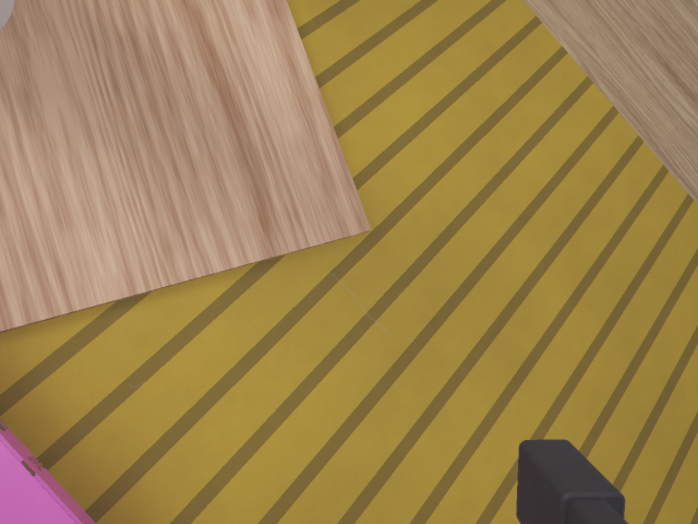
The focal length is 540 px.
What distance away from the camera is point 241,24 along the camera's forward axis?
0.783 ft

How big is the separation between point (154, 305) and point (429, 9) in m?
0.208

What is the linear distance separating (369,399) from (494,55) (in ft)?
0.649

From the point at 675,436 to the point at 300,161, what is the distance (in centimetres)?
23.0

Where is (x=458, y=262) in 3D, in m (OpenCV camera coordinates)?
(0.050, 0.000, 0.255)

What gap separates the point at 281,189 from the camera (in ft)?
0.741

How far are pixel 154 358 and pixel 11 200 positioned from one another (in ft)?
0.242

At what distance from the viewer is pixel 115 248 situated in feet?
0.636

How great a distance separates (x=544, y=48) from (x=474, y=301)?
6.41 inches

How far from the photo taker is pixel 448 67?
0.284 metres

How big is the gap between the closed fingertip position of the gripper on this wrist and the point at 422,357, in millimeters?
142

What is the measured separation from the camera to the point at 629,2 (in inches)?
78.89

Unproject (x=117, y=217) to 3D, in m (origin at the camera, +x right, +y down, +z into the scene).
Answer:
(-0.085, -0.016, 0.197)

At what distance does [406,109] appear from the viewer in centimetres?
26.6

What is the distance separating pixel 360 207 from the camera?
0.238 metres

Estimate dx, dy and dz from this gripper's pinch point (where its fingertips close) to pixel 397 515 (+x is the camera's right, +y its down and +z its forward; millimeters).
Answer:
(37, 57, 111)

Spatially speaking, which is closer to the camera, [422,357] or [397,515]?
[397,515]

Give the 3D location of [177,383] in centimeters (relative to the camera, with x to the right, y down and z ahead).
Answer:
(-6.2, 4.4, 19.3)

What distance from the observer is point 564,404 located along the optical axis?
25.8 cm

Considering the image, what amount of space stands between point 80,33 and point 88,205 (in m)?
0.072

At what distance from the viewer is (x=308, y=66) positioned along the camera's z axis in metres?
0.247
